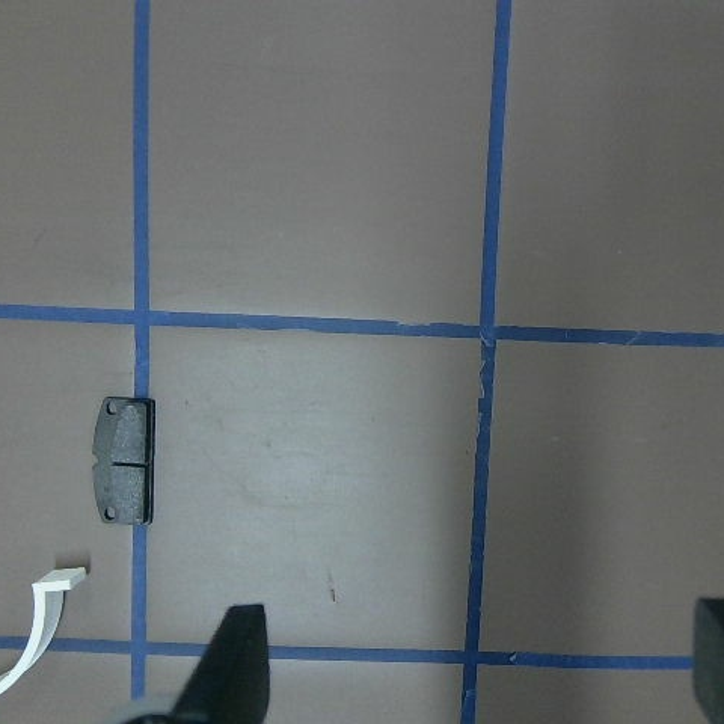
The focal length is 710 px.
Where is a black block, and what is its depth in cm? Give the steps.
Location: (125, 459)
Edge pixels: (123, 397), (123, 524)
Apparent span = 524 - 397 = 127 px
Real span ~ 9.0 cm
Distance from the camera = focal length * real span / apparent span = 710 * 9.0 / 127 = 50.3 cm
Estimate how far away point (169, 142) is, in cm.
46.9
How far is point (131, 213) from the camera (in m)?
0.475
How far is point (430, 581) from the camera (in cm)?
52.3
